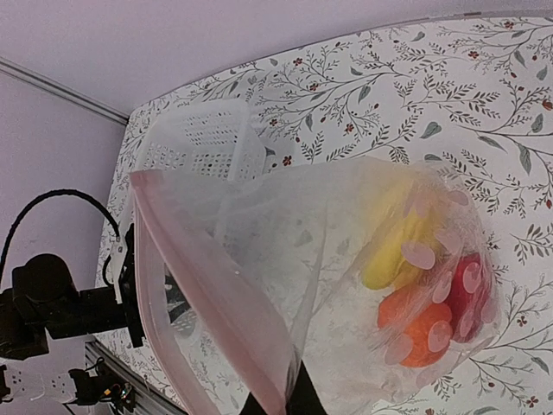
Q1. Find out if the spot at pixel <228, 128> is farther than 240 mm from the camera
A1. Yep

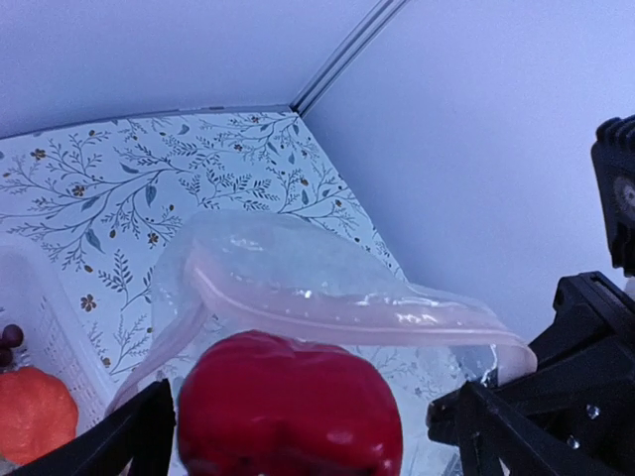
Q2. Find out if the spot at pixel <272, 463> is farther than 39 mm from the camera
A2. Yep

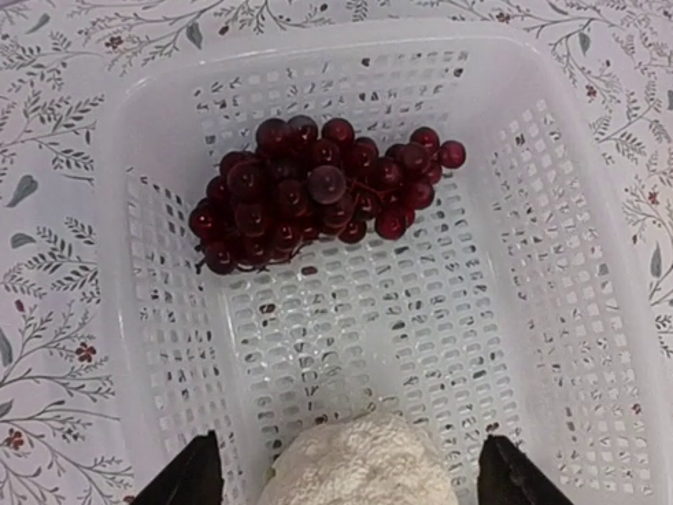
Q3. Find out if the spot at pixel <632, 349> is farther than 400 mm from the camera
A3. Nope

